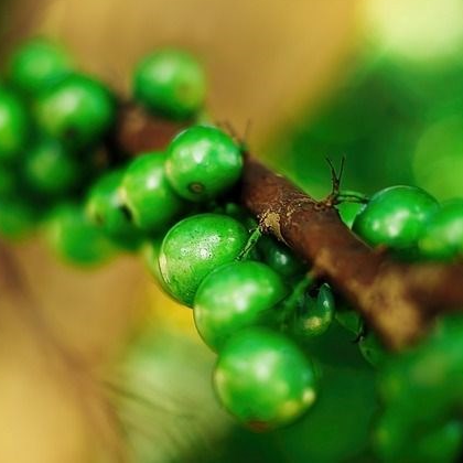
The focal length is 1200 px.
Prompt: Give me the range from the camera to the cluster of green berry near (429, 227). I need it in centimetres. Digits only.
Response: 16.2

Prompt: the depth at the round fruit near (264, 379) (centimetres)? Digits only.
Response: 14.6

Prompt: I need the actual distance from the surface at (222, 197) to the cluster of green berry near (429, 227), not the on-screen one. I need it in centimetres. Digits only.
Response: 3.9

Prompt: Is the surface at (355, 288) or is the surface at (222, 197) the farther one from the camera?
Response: surface at (222, 197)

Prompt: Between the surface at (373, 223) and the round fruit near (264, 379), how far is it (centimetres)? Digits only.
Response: 3.5

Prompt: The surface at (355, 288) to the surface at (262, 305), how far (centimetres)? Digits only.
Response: 1.4

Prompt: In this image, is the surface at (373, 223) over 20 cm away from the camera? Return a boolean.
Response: false

